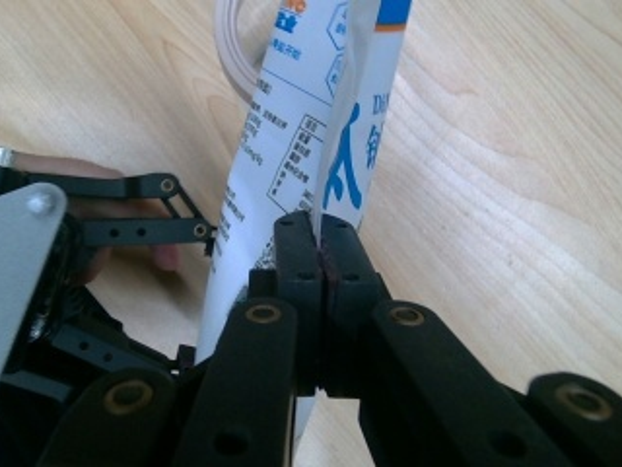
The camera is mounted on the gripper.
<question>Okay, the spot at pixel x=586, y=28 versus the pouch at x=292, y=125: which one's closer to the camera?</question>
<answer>the pouch at x=292, y=125</answer>
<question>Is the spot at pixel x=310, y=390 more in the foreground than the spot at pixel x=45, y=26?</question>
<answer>yes</answer>
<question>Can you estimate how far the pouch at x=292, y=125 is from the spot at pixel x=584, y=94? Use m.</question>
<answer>0.235 m</answer>
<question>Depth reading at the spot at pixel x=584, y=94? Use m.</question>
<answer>0.278 m</answer>
